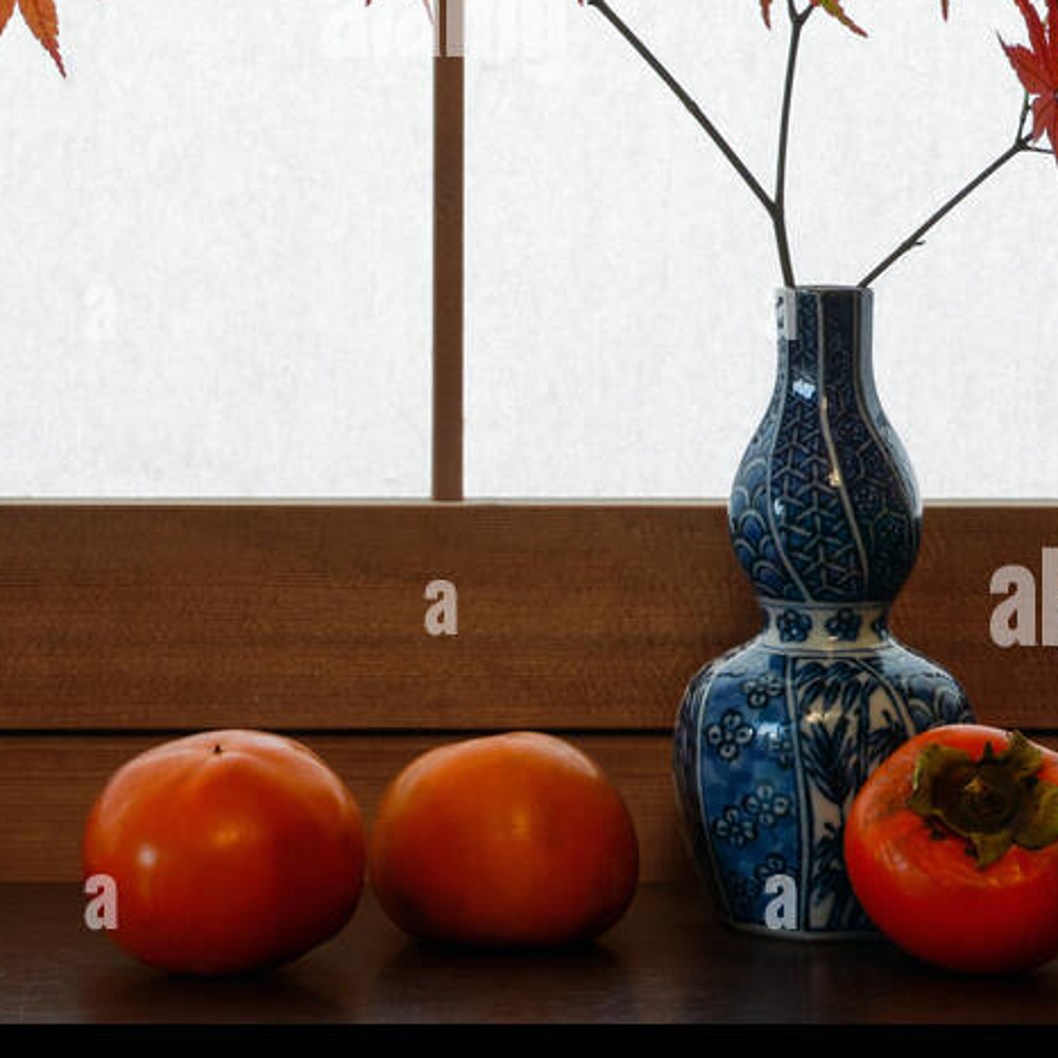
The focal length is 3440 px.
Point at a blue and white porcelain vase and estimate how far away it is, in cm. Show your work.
Pixel: (814, 637)
Endpoints: (771, 932), (848, 288)
Size in the image = √((848 - 771)² + (932 - 288)²) = 649 px
Physical size ≈ 17.9 cm
Depth = focal length · physical size / size in the image = 3440 · 17.9 / 649 = 94.9 cm
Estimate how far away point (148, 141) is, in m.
1.181
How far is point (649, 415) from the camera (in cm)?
118.1
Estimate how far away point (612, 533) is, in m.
1.123
